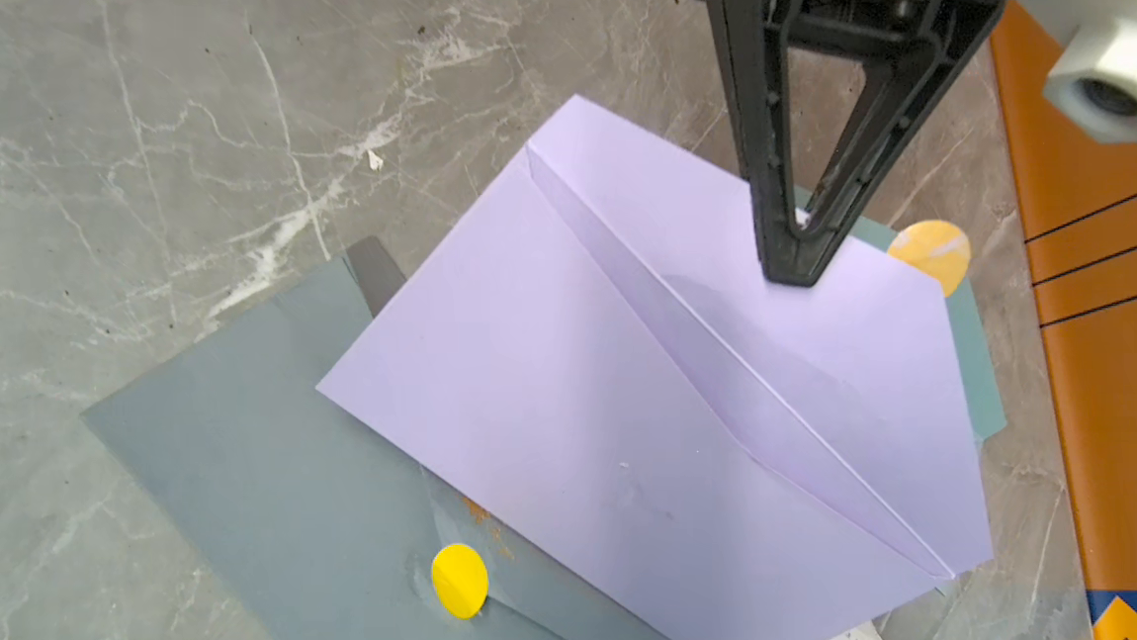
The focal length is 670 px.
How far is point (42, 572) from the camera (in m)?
0.195
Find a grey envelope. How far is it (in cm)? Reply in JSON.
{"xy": [296, 484], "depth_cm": 23.2}
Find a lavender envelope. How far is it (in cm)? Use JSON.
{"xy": [655, 431], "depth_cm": 22.3}
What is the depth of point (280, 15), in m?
0.265
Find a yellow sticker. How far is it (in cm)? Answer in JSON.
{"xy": [459, 580], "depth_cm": 25.2}
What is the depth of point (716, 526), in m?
0.243
